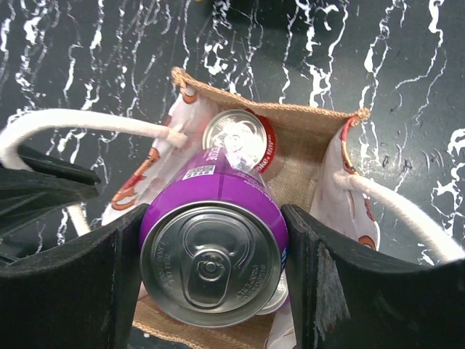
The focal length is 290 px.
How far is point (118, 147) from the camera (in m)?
0.39
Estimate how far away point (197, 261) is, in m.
0.11
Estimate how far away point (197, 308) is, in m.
0.11
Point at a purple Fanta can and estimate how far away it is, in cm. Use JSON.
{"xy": [213, 232], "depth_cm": 11.1}
